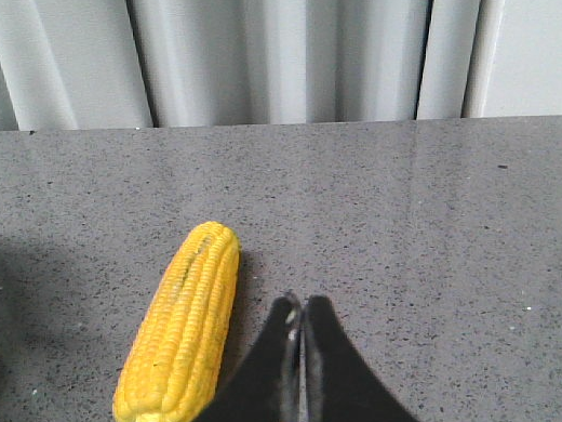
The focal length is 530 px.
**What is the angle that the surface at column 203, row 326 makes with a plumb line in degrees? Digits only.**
45

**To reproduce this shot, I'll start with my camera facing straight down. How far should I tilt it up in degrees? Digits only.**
54

